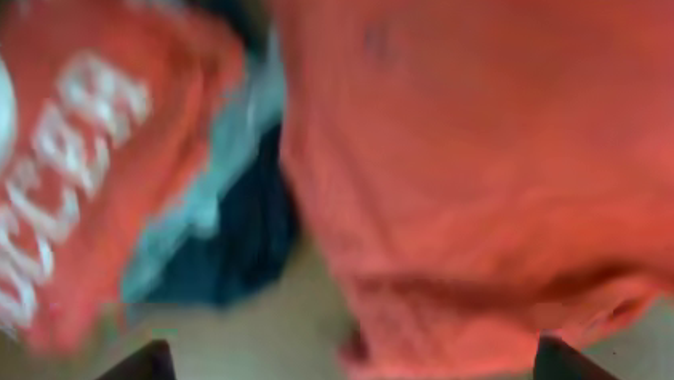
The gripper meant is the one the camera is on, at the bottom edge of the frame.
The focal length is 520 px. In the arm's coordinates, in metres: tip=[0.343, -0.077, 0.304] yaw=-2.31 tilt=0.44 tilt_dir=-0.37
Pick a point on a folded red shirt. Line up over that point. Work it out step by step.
Folded red shirt: pixel (55, 198)
Where the gripper would land: (427, 207)
Gap right in the image ≈ -0.240 m
Gap up in the image ≈ 0.011 m
Image right, in the arm's axes = (cos(yaw), sin(yaw)) = (cos(-2.31), sin(-2.31)) = (-0.674, -0.739)
Image up, in the arm's axes = (-sin(yaw), cos(yaw)) = (0.739, -0.674)
Move = gap right × image right + gap up × image up = -0.240 × (-0.674, -0.739) + 0.011 × (0.739, -0.674) = (0.170, 0.170) m
Goal = tip + move = (0.343, -0.077) + (0.170, 0.170) = (0.513, 0.093) m
Distance to move = √(0.170² + 0.170²) = 0.240 m
Lined up already (within 0.02 m)? 0.240 ≥ 0.02, so no
